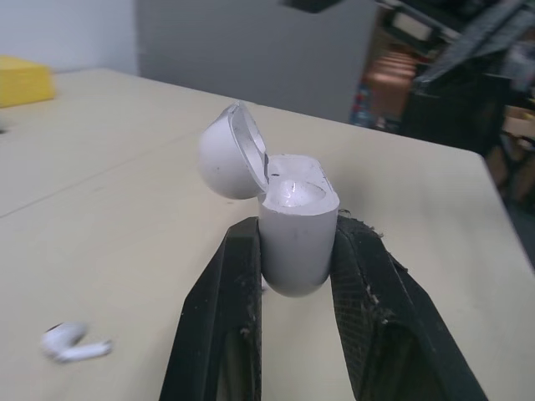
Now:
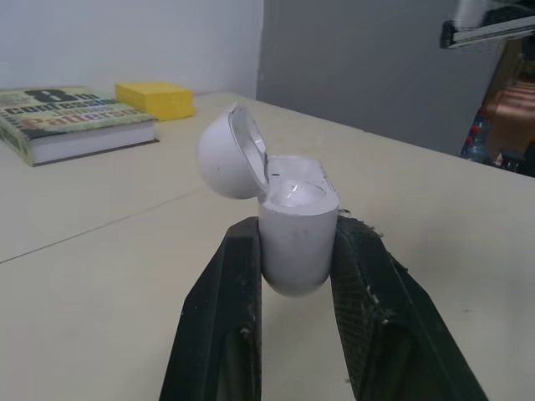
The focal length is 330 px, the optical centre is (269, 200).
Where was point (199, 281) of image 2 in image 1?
on the gripper
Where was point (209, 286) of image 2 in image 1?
on the gripper
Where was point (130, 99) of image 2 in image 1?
out of view
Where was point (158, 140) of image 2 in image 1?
[6, 131]
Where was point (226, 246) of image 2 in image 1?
on the gripper
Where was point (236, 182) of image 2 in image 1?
moved
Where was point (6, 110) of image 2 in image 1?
out of view
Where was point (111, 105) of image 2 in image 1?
out of view
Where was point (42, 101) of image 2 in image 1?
out of view
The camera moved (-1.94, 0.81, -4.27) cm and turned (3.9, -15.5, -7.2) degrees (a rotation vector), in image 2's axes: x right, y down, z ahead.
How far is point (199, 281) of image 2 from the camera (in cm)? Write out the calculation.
Same point in image 1: it moves with the camera, so can't triangulate
Estimated depth: about 6.9 cm
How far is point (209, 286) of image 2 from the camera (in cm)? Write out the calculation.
Same point in image 1: it moves with the camera, so can't triangulate
Estimated depth: about 6.7 cm
